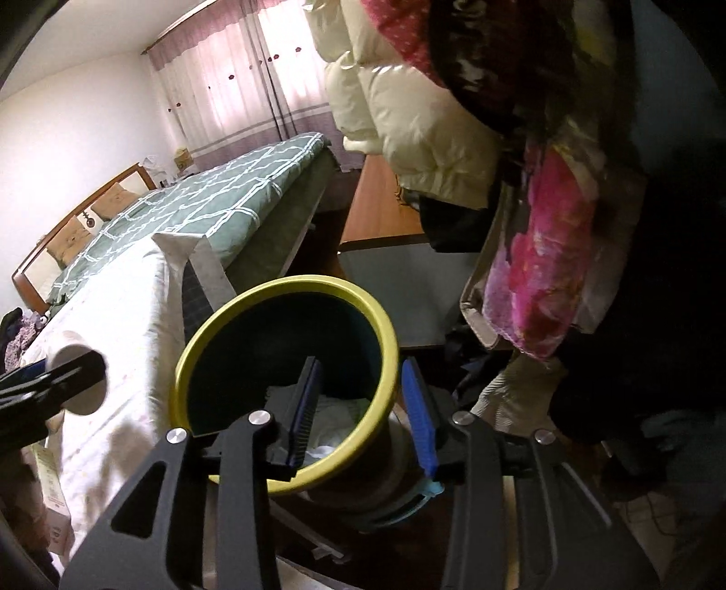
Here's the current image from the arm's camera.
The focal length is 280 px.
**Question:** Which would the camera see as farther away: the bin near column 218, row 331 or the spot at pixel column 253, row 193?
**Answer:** The spot at pixel column 253, row 193

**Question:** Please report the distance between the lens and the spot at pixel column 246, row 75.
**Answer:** 2.07 meters

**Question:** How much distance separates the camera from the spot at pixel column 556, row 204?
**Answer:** 0.11 meters

